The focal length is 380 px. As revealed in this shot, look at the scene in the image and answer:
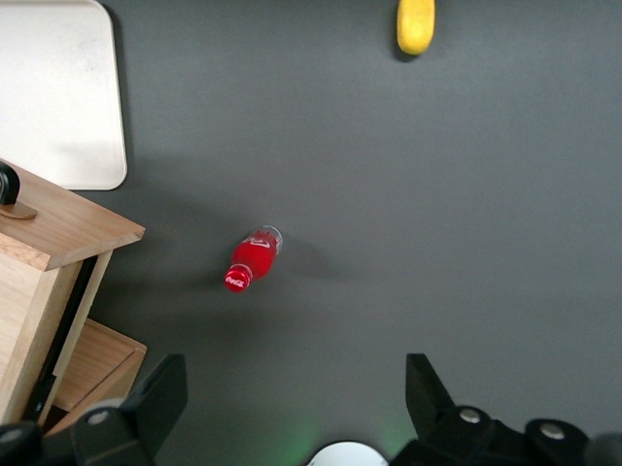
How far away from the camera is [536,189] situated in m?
0.571

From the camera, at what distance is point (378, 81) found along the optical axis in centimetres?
54.4

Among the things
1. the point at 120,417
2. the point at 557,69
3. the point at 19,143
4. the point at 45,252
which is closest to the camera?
the point at 120,417

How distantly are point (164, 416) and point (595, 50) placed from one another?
2.239 feet

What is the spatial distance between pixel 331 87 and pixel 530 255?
0.407m

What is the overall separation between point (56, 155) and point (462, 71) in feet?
2.069

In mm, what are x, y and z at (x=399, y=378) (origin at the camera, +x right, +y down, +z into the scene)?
(146, 251, 646)

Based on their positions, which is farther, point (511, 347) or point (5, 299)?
point (511, 347)

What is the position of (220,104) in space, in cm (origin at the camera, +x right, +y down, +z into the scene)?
(-14.3, -19.4, 55.9)

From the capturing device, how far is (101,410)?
0.101 metres

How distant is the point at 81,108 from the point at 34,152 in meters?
0.107

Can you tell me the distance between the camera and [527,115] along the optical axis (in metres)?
0.548

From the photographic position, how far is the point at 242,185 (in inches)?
23.00

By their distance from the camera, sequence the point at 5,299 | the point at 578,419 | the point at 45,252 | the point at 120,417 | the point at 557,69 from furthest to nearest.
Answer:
the point at 578,419, the point at 557,69, the point at 5,299, the point at 45,252, the point at 120,417

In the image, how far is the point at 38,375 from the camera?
0.378 m

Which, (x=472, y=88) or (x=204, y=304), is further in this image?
(x=204, y=304)

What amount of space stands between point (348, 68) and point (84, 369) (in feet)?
1.920

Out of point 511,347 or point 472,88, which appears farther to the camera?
point 511,347

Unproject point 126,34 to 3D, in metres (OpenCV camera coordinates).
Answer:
(-0.276, -0.292, 0.542)

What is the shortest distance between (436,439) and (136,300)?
0.643 m

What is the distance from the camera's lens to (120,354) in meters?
0.605

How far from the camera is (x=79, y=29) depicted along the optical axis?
1.781ft

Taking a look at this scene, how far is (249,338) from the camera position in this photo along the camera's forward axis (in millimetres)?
639
